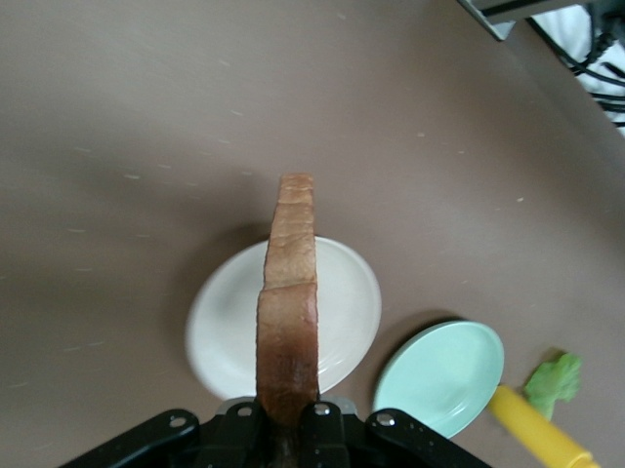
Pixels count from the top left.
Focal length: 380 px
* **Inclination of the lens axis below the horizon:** 62°
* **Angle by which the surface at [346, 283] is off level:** 5°
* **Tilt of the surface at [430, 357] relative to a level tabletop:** 3°
